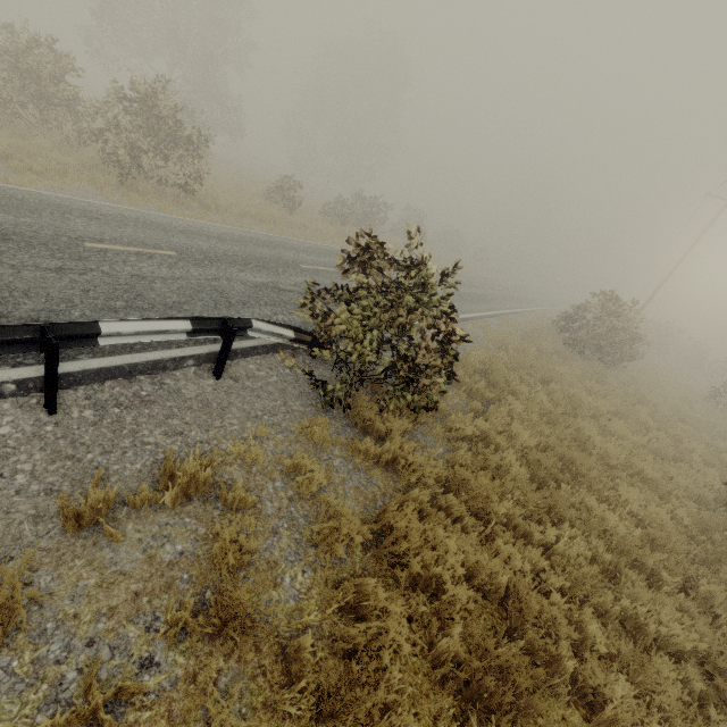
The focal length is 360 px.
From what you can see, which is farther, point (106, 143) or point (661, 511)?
point (106, 143)

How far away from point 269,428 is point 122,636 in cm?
260

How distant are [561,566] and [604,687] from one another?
1358mm

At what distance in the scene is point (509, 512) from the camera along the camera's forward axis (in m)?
5.14

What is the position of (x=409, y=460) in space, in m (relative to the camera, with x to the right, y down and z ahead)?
(0.61, 1.29, 4.84)

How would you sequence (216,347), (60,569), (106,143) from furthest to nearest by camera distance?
(106,143)
(216,347)
(60,569)

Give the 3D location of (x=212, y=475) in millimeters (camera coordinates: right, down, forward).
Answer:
(-1600, 1189, 3863)

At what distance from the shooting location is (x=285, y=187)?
69.3 feet

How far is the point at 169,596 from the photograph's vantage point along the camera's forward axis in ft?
9.11

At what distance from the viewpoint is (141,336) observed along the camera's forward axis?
436cm

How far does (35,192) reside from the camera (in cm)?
848

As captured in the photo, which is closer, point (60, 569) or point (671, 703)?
point (60, 569)

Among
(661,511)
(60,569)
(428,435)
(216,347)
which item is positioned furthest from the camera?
(661,511)

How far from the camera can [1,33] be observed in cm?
1507

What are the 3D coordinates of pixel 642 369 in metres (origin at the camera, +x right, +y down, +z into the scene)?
(16.55, 0.37, 21.58)

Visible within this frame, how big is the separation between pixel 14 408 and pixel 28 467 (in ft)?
2.64

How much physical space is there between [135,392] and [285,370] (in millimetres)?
2344

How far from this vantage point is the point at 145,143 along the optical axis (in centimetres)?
1253

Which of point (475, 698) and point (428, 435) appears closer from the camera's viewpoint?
point (475, 698)

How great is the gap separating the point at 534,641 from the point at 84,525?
425 cm

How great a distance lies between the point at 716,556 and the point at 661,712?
4531 millimetres

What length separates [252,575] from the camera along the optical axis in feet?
10.4

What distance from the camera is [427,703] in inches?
118
